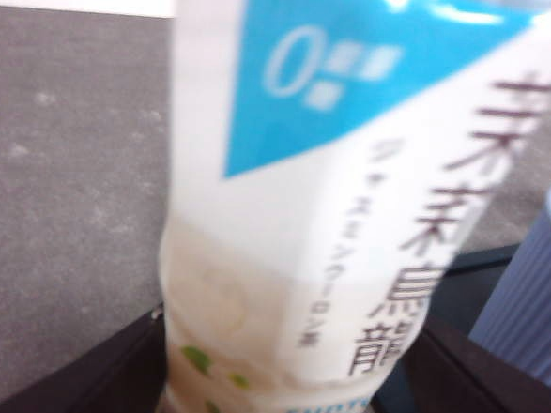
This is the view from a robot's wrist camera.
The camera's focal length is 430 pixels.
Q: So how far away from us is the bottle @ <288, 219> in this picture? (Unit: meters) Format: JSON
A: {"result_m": 0.07}
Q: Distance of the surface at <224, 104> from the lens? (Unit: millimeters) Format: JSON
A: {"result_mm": 64}
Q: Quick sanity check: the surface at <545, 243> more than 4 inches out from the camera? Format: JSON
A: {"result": true}
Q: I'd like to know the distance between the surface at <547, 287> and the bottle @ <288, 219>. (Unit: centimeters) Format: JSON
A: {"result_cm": 10}
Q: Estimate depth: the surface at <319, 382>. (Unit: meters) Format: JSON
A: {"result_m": 0.09}
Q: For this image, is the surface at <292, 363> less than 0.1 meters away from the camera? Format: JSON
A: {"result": true}
